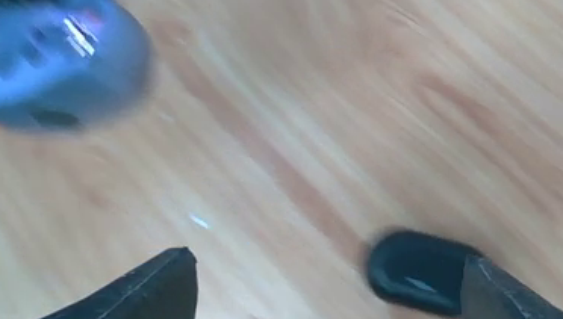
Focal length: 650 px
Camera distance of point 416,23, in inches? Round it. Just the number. 15
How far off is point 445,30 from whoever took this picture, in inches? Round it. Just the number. 15
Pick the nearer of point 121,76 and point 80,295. point 121,76
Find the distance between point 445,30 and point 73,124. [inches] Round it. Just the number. 9
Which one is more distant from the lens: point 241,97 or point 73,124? point 241,97
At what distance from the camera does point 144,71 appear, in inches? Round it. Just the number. 7
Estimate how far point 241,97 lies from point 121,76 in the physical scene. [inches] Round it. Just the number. 8
